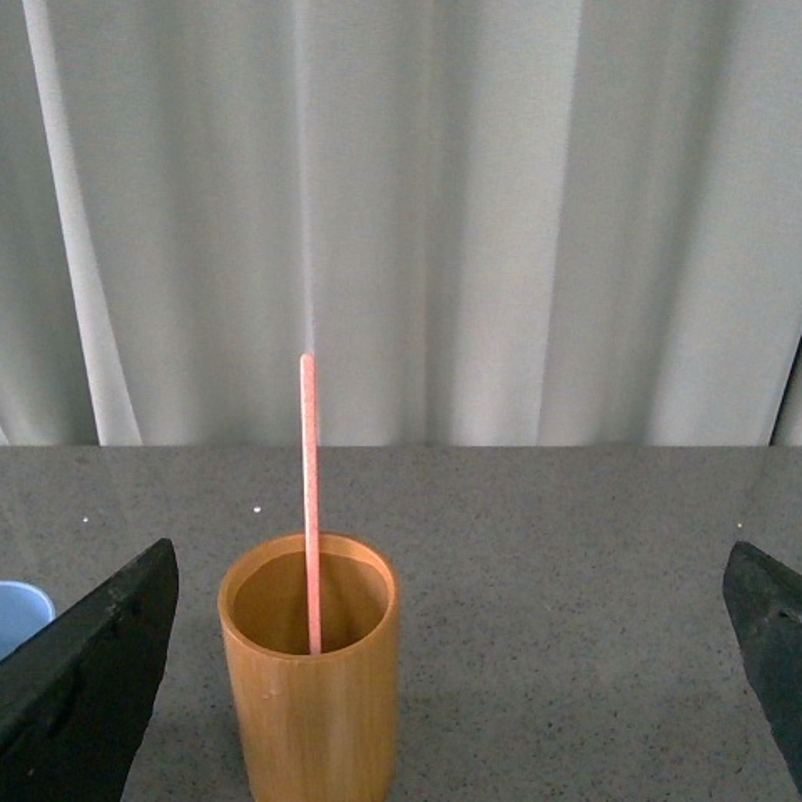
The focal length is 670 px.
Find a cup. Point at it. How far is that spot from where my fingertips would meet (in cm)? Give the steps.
Where the fingertips would meet: pixel (436, 559), depth ≈ 10.0 cm
Cup: pixel (318, 714), depth ≈ 28.1 cm
Forward = object depth − fingertip depth = 28.1 − 10.0 = 18.1 cm
Right of the fingertips ≈ -3.6 cm
Down from the fingertips ≈ 10.7 cm
Total distance = √(forward² + right² + down²) = √(18.1² + (-3.6)² + 10.7²) = 21.3 cm
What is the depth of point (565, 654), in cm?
42.5
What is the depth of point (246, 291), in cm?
59.4
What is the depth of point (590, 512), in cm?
55.0
